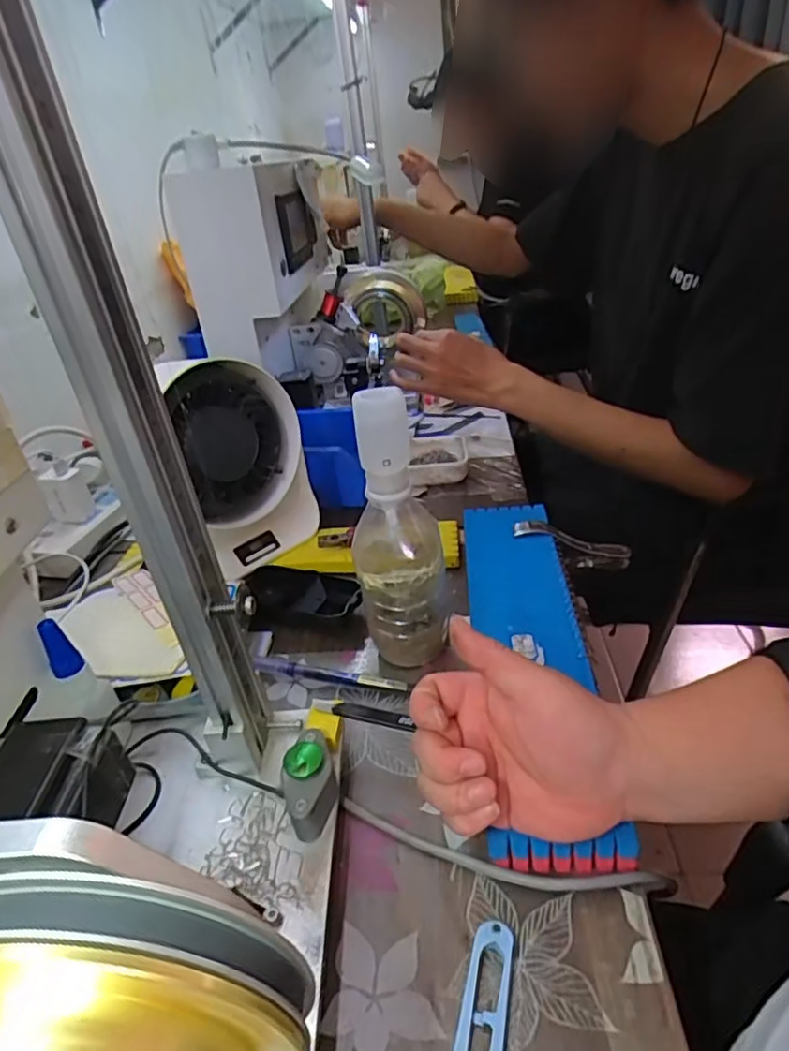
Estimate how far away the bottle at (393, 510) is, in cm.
43.9
